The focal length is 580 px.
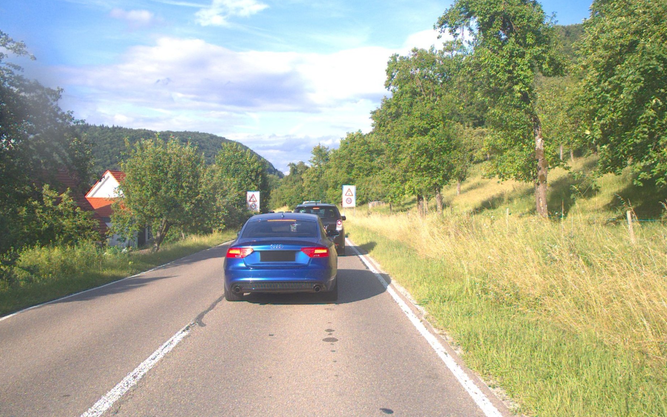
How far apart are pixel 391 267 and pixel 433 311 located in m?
5.20

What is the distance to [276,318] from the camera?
8.11m

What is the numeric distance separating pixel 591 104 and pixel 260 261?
1008 cm

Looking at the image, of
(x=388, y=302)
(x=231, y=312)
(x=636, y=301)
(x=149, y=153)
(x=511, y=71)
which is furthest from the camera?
(x=149, y=153)

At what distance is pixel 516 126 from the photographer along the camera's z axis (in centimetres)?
1592

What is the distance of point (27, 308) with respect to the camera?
372 inches

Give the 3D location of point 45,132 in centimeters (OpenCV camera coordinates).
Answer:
(-723, -183, 1460)

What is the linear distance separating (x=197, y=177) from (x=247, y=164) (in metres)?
27.9

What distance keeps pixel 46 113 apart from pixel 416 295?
10520 millimetres

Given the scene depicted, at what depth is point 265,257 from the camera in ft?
28.0

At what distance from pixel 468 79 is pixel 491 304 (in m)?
9.59

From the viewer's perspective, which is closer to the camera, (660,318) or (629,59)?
(660,318)

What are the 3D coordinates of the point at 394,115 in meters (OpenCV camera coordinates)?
(3.50, -5.08, 33.33)

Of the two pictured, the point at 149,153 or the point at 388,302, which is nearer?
the point at 388,302

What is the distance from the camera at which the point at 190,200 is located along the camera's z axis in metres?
33.6

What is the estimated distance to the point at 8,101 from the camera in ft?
48.1

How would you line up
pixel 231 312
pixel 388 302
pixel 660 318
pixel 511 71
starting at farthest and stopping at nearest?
pixel 511 71 > pixel 388 302 > pixel 231 312 > pixel 660 318

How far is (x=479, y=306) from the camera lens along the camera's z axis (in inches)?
328

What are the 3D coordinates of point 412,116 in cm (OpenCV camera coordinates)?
(400, -441, 2928)

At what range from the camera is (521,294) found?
8.26 meters

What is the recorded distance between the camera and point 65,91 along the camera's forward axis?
48.9ft

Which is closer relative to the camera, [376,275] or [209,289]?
[209,289]

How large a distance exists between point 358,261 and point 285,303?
7611mm
